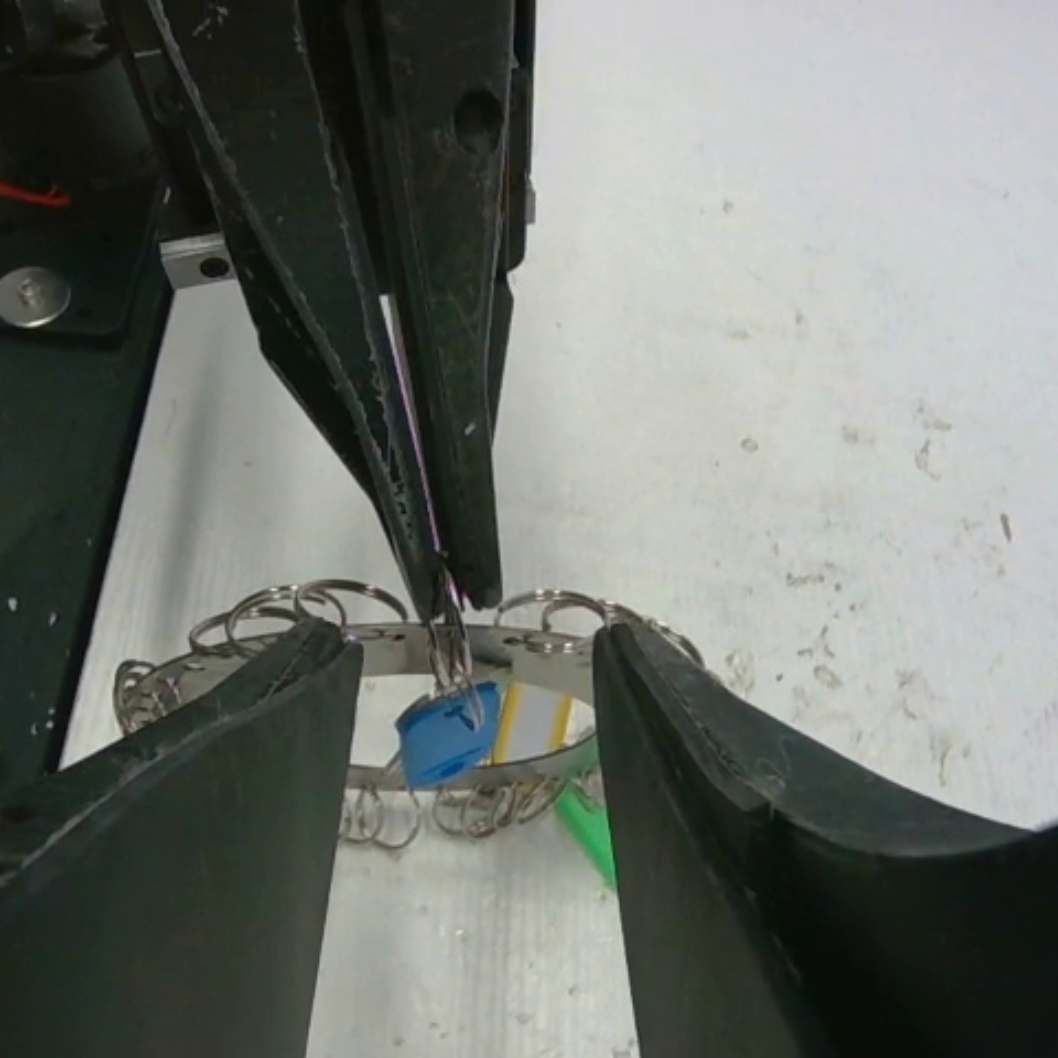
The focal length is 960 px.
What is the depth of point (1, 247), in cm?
38.5
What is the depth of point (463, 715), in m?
0.178
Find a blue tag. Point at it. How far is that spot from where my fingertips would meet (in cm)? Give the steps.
Where the fingertips would meet: at (472, 645), depth ≈ 14.9 cm
Blue tag: at (448, 726), depth ≈ 17.9 cm
Ahead = object depth - fingertip depth = 17.9 - 14.9 = 3.0 cm
Right of the fingertips ≈ -0.5 cm
Down from the fingertips ≈ 1.9 cm
Distance = √(ahead² + right² + down²) = √(3.0² + (-0.5)² + 1.9²) = 3.6 cm
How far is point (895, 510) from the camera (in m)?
0.387
